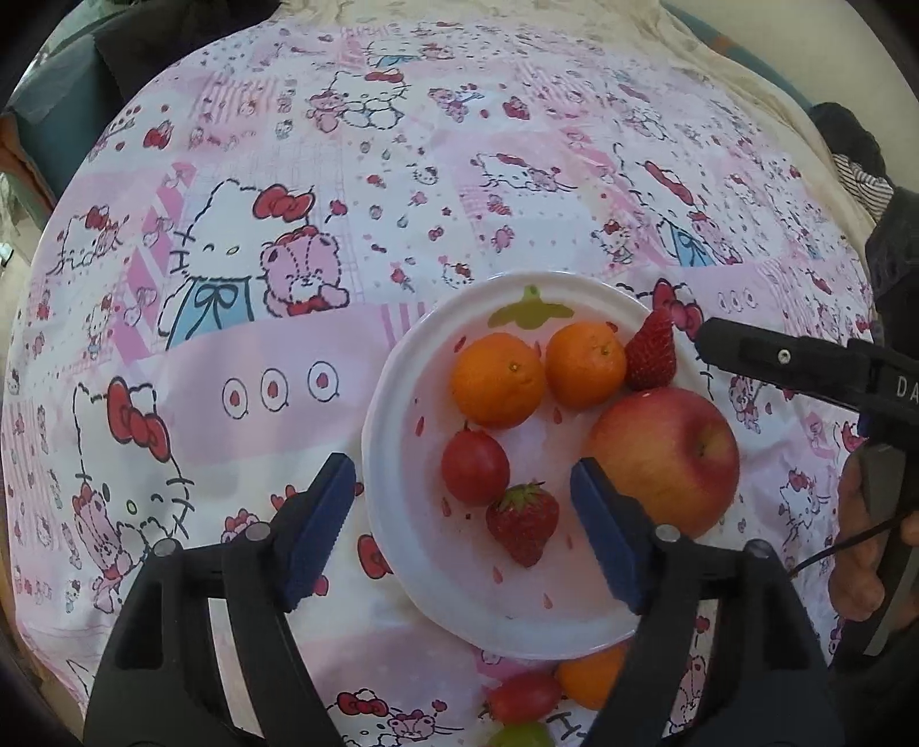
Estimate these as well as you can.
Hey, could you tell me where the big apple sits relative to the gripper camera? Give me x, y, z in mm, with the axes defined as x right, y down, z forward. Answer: (79, 31, 119)
